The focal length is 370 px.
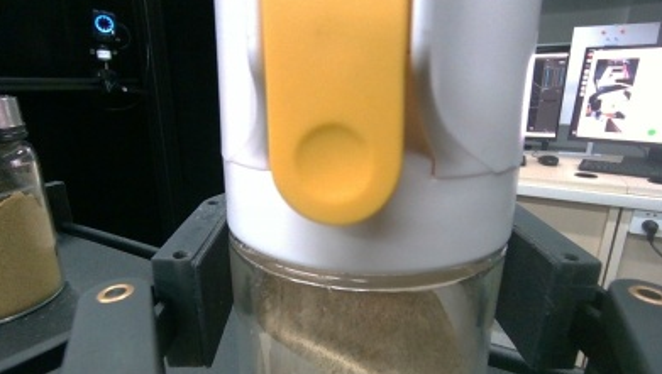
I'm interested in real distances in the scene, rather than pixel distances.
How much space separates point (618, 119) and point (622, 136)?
0.070 meters

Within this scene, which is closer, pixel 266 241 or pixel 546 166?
pixel 266 241

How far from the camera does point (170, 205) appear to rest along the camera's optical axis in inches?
57.52

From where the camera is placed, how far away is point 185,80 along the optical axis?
53.87 inches

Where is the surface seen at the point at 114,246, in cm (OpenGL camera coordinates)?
(-15.2, -4.1, -25.3)

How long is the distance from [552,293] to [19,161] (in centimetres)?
22.0

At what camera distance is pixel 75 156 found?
1213mm

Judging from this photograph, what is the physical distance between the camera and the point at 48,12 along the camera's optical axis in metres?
1.088

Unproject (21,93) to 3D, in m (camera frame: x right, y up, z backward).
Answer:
(-0.909, 0.274, -1.053)

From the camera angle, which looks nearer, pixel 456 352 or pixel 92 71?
pixel 456 352

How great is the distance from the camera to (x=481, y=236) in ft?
0.201

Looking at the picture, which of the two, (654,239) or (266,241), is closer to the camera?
(266,241)

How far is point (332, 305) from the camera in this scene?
0.060m

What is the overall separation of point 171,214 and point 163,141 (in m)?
0.296

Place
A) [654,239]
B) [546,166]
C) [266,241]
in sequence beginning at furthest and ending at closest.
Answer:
1. [546,166]
2. [654,239]
3. [266,241]

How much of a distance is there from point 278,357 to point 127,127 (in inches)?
59.47

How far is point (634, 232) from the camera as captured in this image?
1104mm

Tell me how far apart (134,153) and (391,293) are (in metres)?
1.543

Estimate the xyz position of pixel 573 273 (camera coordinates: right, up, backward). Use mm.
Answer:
(46, -16, -71)

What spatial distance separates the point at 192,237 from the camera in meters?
0.079

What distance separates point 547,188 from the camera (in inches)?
46.61

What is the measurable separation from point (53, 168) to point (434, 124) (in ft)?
4.710

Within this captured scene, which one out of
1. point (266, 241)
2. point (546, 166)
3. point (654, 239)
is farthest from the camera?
point (546, 166)
